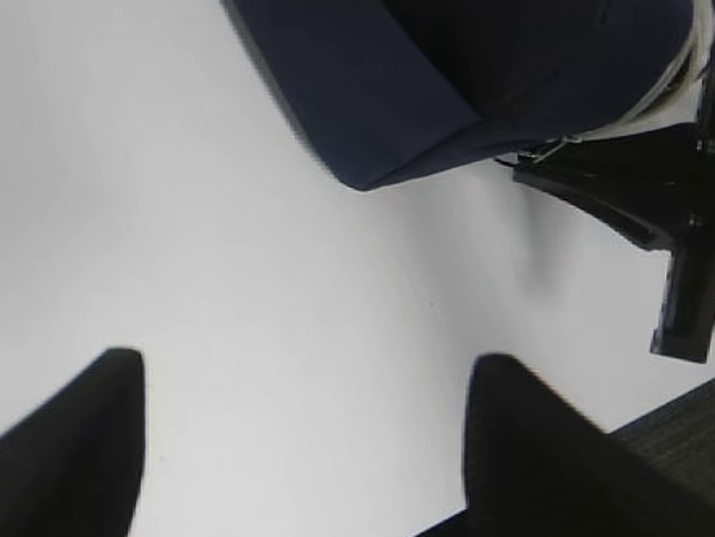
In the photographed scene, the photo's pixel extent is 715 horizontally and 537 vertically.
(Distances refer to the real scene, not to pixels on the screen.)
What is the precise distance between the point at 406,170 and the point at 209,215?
0.105 meters

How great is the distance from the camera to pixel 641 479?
0.286 feet

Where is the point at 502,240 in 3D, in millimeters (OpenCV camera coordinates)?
(76, -15, 427)

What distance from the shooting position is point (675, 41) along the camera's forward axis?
22.4cm

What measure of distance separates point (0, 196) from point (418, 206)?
20.4 centimetres

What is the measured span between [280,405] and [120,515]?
288mm

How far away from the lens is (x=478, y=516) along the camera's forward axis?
11.7 centimetres

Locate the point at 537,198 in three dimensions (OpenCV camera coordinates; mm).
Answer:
(96, -38, 433)

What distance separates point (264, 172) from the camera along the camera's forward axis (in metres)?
0.391

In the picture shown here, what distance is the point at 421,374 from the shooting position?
413 mm

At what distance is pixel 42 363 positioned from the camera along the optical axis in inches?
14.20

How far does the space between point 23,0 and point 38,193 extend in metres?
0.091

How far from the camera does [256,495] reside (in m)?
0.388

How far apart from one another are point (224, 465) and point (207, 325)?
66mm

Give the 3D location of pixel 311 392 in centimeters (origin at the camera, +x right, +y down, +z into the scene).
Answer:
(-2.3, 6.1, 39.7)

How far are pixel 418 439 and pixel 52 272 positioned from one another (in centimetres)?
19.7

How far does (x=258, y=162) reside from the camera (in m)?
0.390

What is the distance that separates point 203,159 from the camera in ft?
1.256
